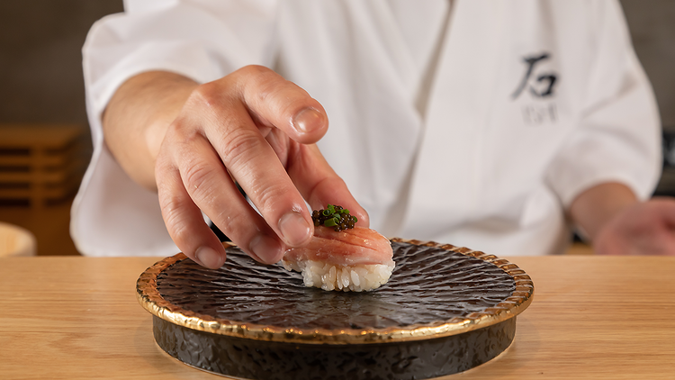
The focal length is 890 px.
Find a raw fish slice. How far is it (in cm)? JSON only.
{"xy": [343, 259], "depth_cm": 47.7}
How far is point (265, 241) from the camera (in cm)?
45.3
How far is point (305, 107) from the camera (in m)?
0.433
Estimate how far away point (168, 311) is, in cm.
41.6
